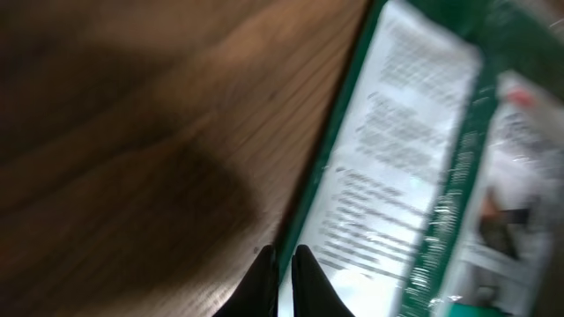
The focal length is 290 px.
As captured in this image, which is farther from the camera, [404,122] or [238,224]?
[404,122]

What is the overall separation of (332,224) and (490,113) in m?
0.104

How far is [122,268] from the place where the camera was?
0.327 feet

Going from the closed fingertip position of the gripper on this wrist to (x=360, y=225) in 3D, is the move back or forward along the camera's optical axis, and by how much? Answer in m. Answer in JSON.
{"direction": "forward", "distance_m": 0.032}

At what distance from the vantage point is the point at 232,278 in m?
0.110

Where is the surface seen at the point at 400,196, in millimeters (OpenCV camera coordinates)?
(54, 18, 133)

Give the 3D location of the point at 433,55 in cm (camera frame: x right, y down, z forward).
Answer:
(7.2, -5.0, 13.7)

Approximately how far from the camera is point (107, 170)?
98 millimetres

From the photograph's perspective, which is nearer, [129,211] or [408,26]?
[129,211]

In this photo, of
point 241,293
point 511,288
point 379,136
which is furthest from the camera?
point 511,288

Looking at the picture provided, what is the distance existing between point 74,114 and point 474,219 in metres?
0.181

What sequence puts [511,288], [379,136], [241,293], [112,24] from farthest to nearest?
[511,288]
[379,136]
[112,24]
[241,293]

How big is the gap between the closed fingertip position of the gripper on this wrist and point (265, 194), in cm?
2.7

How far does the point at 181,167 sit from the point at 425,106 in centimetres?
11.3

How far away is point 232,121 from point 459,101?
0.113 m

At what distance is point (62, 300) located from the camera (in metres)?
0.095

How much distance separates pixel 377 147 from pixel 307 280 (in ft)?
0.259

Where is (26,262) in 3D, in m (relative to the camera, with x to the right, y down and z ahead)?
(-0.083, 0.034, 0.092)

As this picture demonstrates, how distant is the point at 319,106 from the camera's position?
11.9cm

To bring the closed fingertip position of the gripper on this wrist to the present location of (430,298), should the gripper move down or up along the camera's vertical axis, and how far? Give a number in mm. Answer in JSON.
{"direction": "down", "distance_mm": 34}

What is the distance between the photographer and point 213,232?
0.108m

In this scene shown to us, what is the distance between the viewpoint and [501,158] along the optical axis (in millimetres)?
150

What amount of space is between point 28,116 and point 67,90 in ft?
0.046

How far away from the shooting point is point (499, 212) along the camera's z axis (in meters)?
0.150

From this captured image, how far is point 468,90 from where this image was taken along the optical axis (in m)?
0.143

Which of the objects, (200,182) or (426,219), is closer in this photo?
(200,182)

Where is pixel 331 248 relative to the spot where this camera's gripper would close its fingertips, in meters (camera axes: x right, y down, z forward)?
(0.021, 0.005, 0.028)
